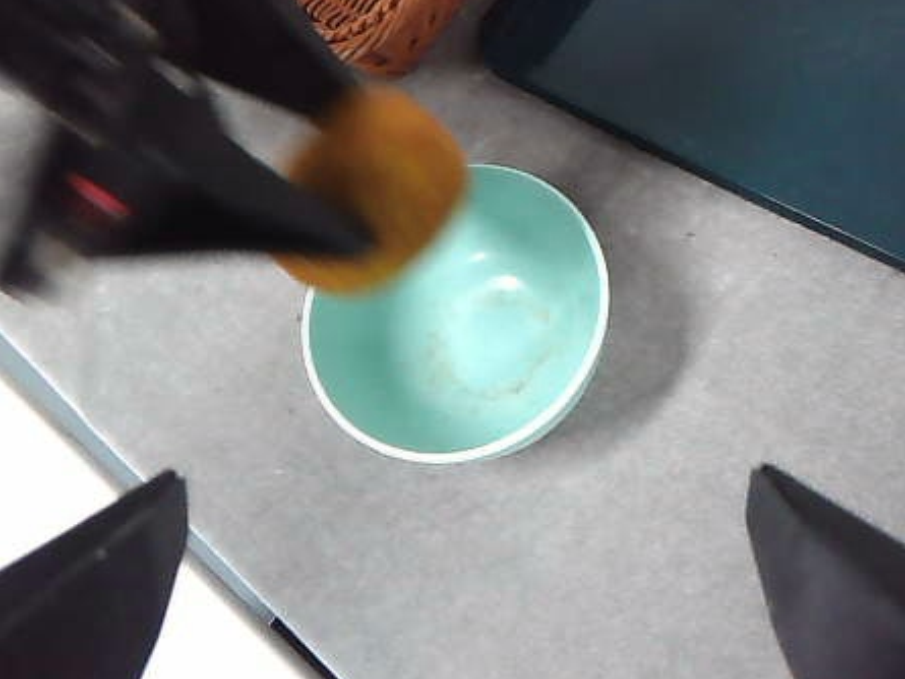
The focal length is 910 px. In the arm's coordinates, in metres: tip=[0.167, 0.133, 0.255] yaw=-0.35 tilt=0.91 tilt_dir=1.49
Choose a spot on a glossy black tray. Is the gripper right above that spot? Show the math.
Glossy black tray: at (818, 37)
Spot straight below the gripper: (684, 671)
Gap right in the image ≈ 0.084 m
Gap up in the image ≈ 0.251 m
Image right, in the arm's axes = (cos(yaw), sin(yaw)) = (cos(-0.35), sin(-0.35)) = (0.939, -0.343)
Image up, in the arm's axes = (-sin(yaw), cos(yaw)) = (0.343, 0.939)
Move = gap right × image right + gap up × image up = 0.084 × (0.939, -0.343) + 0.251 × (0.343, 0.939) = (0.165, 0.207) m
Target = tip + move = (0.167, 0.133) + (0.165, 0.207) = (0.332, 0.340) m
Length of the move = √(0.165² + 0.207²) = 0.265 m
Lined up (within 0.02 m)? 0.265 ≥ 0.02, so no
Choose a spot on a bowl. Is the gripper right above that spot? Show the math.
Bowl: at (460, 320)
Spot straight below the gripper: (684, 671)
Gap right in the image ≈ -0.080 m
Gap up in the image ≈ 0.140 m
Image right, in the arm's axes = (cos(yaw), sin(yaw)) = (cos(-0.35), sin(-0.35)) = (0.939, -0.343)
Image up, in the arm's axes = (-sin(yaw), cos(yaw)) = (0.343, 0.939)
Move = gap right × image right + gap up × image up = -0.080 × (0.939, -0.343) + 0.140 × (0.343, 0.939) = (-0.027, 0.159) m
Target = tip + move = (0.167, 0.133) + (-0.027, 0.159) = (0.140, 0.292) m
Length of the move = √((-0.027)² + 0.159²) = 0.161 m
Lined up (within 0.02 m)? 0.161 ≥ 0.02, so no
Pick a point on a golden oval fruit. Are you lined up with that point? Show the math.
Golden oval fruit: at (379, 186)
Spot straight below the gripper: (684, 671)
Gap right in the image ≈ -0.056 m
Gap up in the image ≈ 0.115 m
Image right, in the arm's axes = (cos(yaw), sin(yaw)) = (cos(-0.35), sin(-0.35)) = (0.939, -0.343)
Image up, in the arm's axes = (-sin(yaw), cos(yaw)) = (0.343, 0.939)
Move = gap right × image right + gap up × image up = -0.056 × (0.939, -0.343) + 0.115 × (0.343, 0.939) = (-0.013, 0.127) m
Target = tip + move = (0.167, 0.133) + (-0.013, 0.127) = (0.154, 0.260) m
Length of the move = √((-0.013)² + 0.127²) = 0.128 m
Lined up (within 0.02 m)? 0.128 ≥ 0.02, so no
